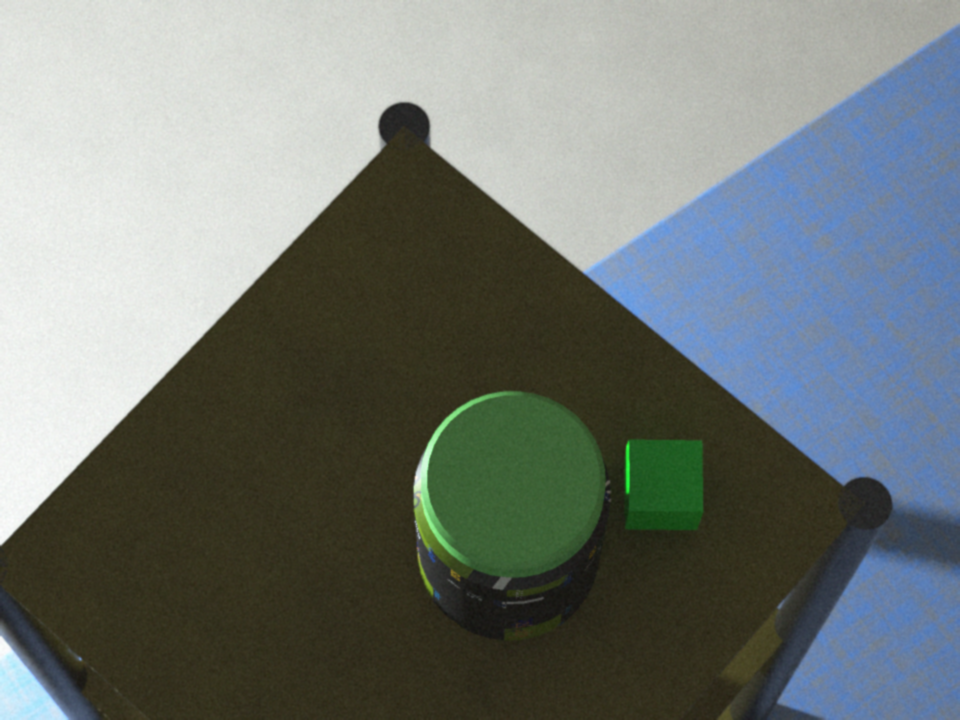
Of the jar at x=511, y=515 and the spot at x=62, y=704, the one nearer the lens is the jar at x=511, y=515.
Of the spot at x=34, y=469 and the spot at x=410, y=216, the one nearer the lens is the spot at x=410, y=216.
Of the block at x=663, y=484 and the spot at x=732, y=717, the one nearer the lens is the block at x=663, y=484.
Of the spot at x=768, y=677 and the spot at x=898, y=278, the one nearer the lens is the spot at x=768, y=677.
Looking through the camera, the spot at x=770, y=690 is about 4.1 feet away.
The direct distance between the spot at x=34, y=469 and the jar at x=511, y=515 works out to 4.2 feet.
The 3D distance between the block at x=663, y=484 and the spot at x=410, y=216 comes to 0.5 feet.
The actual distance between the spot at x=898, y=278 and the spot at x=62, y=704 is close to 1.8 feet.
